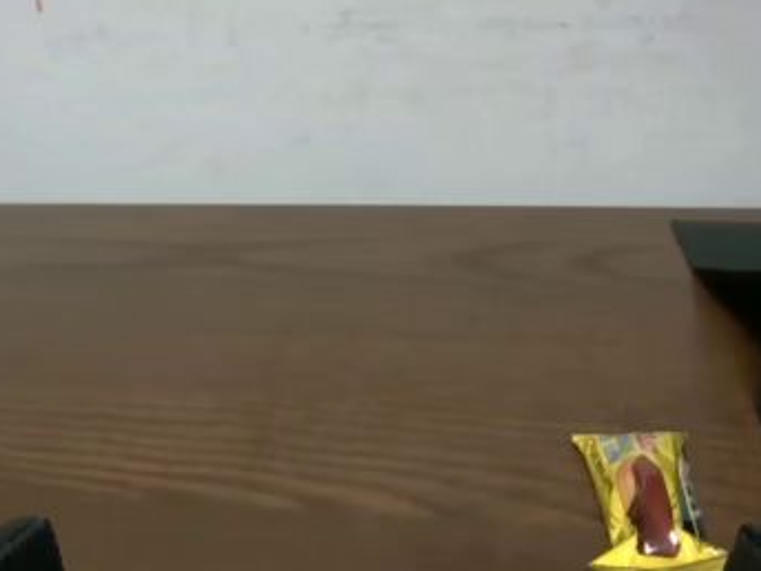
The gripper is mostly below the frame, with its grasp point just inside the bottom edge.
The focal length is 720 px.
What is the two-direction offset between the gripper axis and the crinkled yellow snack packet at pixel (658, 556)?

Right 10.3 cm, down 13.4 cm.

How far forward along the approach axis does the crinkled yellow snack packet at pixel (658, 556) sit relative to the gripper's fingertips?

About 13.2 cm.

